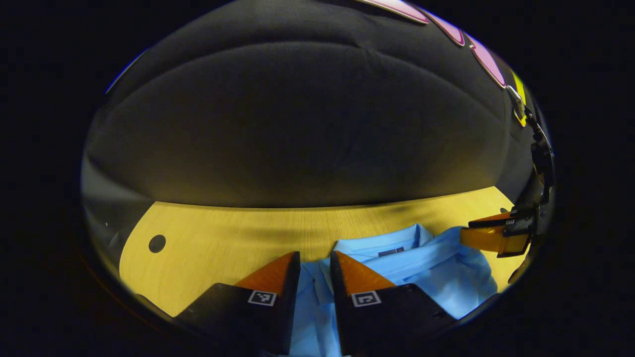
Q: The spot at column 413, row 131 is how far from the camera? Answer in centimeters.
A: 14.2 cm
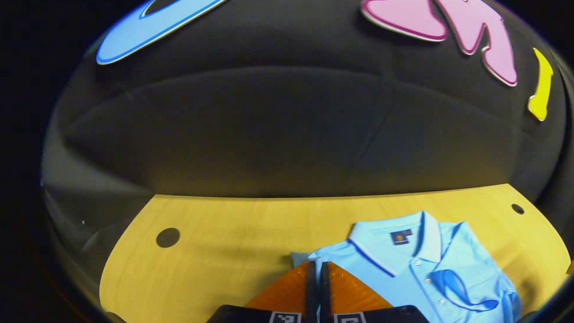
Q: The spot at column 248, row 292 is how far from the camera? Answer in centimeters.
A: 17.8 cm
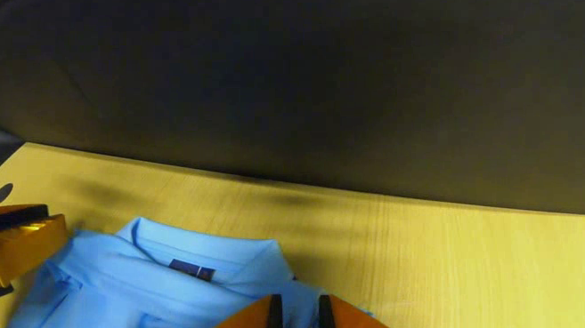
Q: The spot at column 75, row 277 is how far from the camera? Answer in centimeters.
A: 18.4 cm
